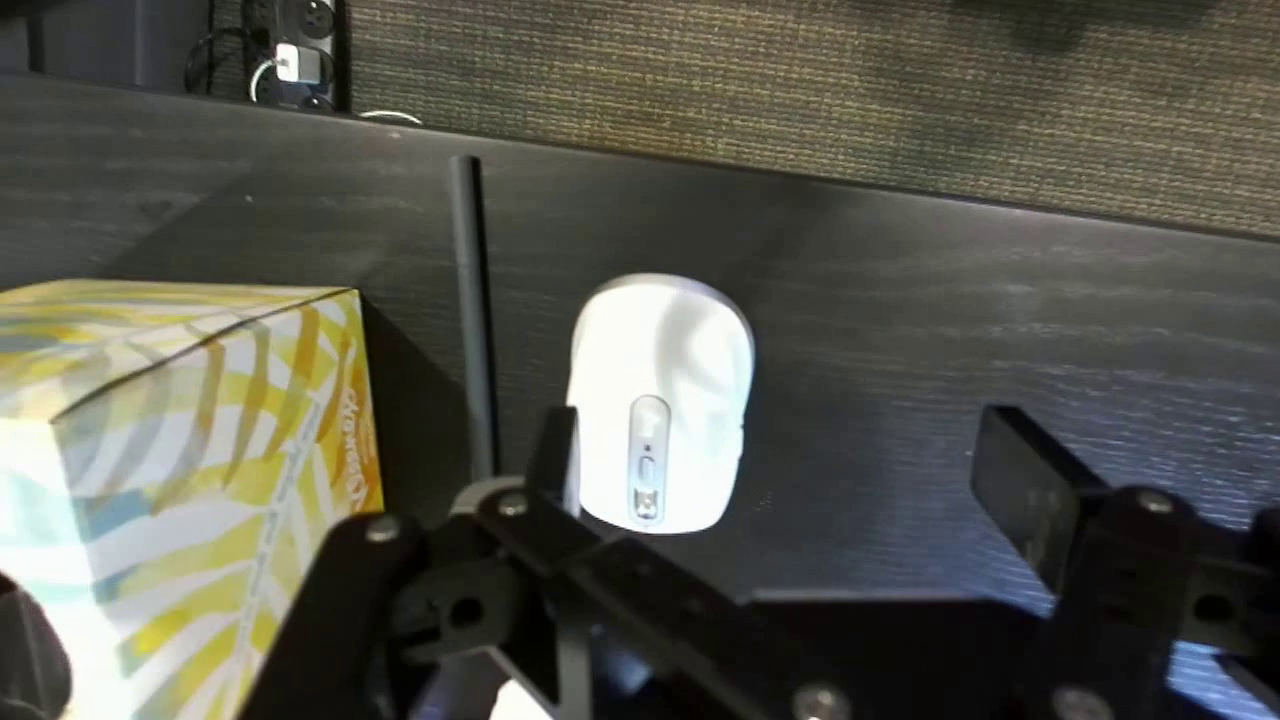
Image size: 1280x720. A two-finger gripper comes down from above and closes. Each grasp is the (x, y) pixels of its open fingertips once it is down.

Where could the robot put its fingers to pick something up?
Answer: [[551, 390], [776, 407]]

